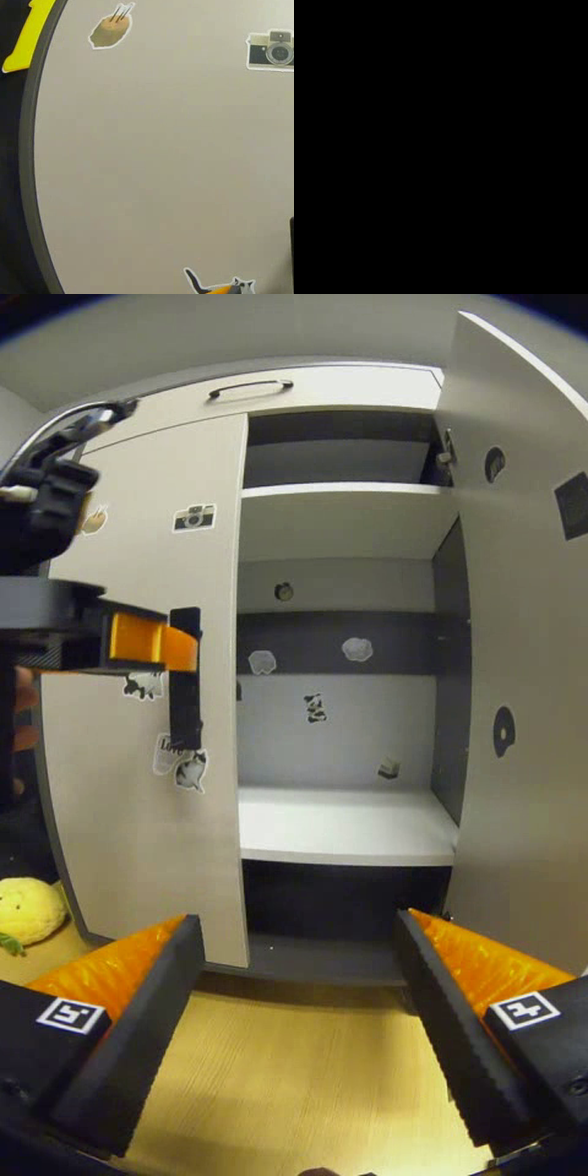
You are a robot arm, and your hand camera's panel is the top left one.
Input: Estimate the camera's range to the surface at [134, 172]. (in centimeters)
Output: 20.5
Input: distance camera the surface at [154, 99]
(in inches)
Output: 8.0
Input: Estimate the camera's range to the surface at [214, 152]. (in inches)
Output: 7.3
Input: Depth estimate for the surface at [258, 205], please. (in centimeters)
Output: 17.4
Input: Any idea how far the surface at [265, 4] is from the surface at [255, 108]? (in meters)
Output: 0.101
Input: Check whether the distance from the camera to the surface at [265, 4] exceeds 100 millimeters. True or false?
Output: true
